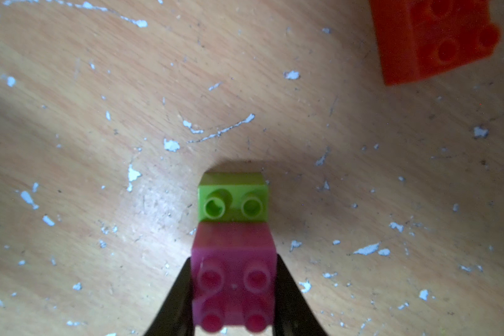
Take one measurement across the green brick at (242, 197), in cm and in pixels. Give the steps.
Physical span ~ 3.1 cm
Edge pixels: (198, 197), (268, 197)
Span in the image = 268 - 198 = 70 px
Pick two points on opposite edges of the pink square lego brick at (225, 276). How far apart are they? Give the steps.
Physical span ~ 3.0 cm
Edge pixels: (191, 276), (275, 277)
Span in the image = sqrt((275 - 191)**2 + (277 - 276)**2) = 84 px
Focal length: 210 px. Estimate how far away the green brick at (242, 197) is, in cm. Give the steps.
Distance = focal length * physical span / span in the image = 210 * 3.1 / 70 = 9.3 cm
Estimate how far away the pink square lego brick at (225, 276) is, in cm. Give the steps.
Distance = focal length * physical span / span in the image = 210 * 3.0 / 84 = 7.5 cm
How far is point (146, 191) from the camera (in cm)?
11.2
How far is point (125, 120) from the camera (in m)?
0.107
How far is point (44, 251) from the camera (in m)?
0.117
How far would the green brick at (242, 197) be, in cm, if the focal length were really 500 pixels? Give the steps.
Distance = focal length * physical span / span in the image = 500 * 3.1 / 70 = 22.1 cm
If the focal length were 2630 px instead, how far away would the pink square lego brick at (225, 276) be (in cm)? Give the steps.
Distance = focal length * physical span / span in the image = 2630 * 3.0 / 84 = 93.9 cm
